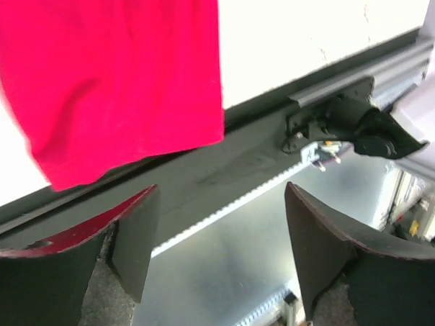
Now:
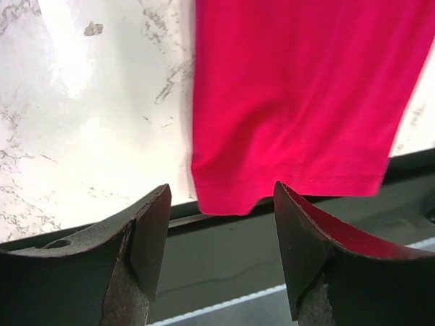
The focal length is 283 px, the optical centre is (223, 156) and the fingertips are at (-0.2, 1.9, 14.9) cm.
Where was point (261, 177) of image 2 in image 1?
[104, 148]
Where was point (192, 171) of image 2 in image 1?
[35, 156]
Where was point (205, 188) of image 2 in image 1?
[52, 169]
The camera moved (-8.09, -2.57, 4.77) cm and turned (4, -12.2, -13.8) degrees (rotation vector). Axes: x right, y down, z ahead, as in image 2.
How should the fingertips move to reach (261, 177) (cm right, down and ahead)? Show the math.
Match in image 1: (104, 148)
Lens distortion: small
With the camera's turn undone = (104, 148) rotated by (-4, 12.2, 13.8) degrees = (172, 148)
Disparity in x = 172 − 261 = -89 px
Pixels from centre = 172 − 223 = -51 px
Depth = (focal length × move right − pixels from centre × move ahead) / disparity = (283 × (-8.09) − (-51) × 4.77) / (-89) = (-2289.47 − (-243.27)) / (-89) = -2046.2 / (-89) = 23.0 cm
Right of the camera = (x − centre x) × depth / focal length = (261 − 223) × 23.0 / 283 = 3.1 cm
Down from the camera = (y − centre y) × depth / focal length = (177 − 156) × 23.0 / 283 = 1.7 cm
From the fingertips = (right, down, depth) − fingertips = (3.1, 1.7, 23.0) − (-0.2, 1.9, 14.9) = (3.3, -0.2, 8.1) cm
Would closing now pinch that exact spot? no
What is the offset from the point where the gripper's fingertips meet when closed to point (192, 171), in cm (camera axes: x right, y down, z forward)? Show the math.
Match in image 1: (35, 156)
Lens distortion: small
With the camera's turn undone = (35, 156) rotated by (-4, 12.2, 13.8) degrees = (114, 141)
Disparity in x = 114 − 192 = -78 px
Pixels from centre = 114 − 223 = -109 px
Depth = (focal length × move right − pixels from centre × move ahead) / disparity = (283 × (-8.09) − (-109) × 4.77) / (-78) = (-2289.47 − (-519.93)) / (-78) = -1769.54 / (-78) = 22.7 cm
Right of the camera = (x − centre x) × depth / focal length = (192 − 223) × 22.7 / 283 = -2.5 cm
Down from the camera = (y − centre y) × depth / focal length = (171 − 156) × 22.7 / 283 = 1.2 cm
From the fingertips = (right, down, depth) − fingertips = (-2.5, 1.2, 22.7) − (-0.2, 1.9, 14.9) = (-2.3, -0.7, 7.8) cm
Would closing now pinch that exact spot? no
